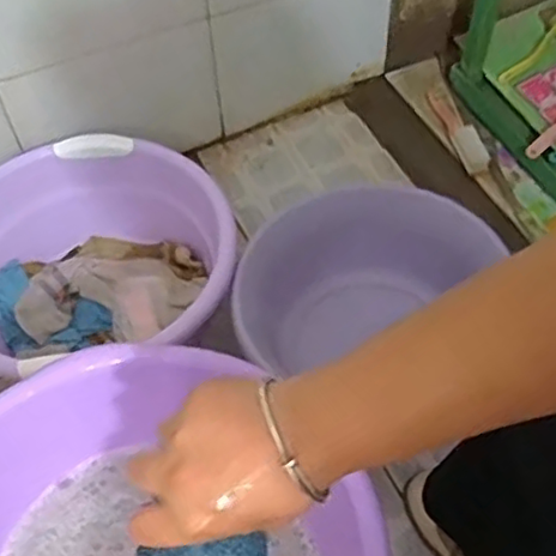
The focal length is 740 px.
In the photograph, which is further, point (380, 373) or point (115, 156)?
point (115, 156)

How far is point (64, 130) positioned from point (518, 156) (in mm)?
704

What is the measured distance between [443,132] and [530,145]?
14.3cm

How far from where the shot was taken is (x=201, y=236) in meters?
1.094

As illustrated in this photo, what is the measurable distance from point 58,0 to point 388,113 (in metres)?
0.563

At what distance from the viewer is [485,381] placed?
313mm

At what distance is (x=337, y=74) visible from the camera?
4.287ft

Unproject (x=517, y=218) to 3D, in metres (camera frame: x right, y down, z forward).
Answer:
(0.367, -0.088, 1.140)

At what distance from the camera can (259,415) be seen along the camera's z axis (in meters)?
0.370

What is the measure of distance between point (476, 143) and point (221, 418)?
0.946 m

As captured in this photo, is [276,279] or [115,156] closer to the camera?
[276,279]

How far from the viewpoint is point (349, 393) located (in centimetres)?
34.2

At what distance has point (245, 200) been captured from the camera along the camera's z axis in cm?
122.8

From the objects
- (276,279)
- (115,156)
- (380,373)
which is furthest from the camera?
(115,156)

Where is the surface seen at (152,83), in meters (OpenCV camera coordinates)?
(-0.190, -0.294, 1.179)

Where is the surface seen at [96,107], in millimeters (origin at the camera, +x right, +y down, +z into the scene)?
(-271, -252, 1156)

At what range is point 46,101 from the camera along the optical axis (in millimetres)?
1112

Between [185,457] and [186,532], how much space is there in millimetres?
38

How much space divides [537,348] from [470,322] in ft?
0.094

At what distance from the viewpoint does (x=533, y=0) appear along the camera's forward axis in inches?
55.92

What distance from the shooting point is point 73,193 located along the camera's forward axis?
3.651 ft

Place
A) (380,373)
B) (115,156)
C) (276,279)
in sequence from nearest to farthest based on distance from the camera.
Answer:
1. (380,373)
2. (276,279)
3. (115,156)
